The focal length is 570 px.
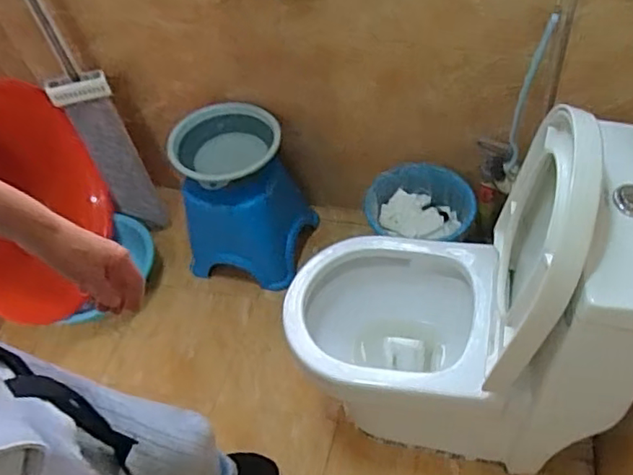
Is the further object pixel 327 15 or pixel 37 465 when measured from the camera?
pixel 327 15

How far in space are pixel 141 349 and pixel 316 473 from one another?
0.565 metres

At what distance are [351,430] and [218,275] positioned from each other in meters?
0.624

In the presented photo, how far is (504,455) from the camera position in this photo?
1.175 m

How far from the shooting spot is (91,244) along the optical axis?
0.597m

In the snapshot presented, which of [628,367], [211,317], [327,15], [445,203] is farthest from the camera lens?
[211,317]

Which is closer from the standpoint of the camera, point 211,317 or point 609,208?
point 609,208

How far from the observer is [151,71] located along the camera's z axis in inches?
62.04

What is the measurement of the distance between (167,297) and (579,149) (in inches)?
48.98

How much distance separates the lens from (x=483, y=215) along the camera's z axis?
1.450 metres

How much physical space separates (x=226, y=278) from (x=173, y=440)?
937mm

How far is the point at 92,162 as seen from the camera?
1.636 metres

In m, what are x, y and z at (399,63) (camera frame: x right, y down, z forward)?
(0.207, -0.402, 1.362)

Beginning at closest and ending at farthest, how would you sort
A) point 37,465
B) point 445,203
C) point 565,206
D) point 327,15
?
1. point 37,465
2. point 565,206
3. point 327,15
4. point 445,203

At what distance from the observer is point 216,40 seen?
4.913ft

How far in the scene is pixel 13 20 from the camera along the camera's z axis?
161.4 cm

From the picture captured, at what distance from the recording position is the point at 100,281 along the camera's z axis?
24.09 inches

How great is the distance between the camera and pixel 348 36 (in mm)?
1361

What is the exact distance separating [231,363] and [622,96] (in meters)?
1.130

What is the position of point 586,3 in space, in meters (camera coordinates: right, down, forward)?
(0.440, -0.377, 0.886)

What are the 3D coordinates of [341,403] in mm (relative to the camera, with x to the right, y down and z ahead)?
(70, 419, 1418)

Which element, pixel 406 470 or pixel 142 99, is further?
pixel 142 99

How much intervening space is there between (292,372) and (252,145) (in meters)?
0.585
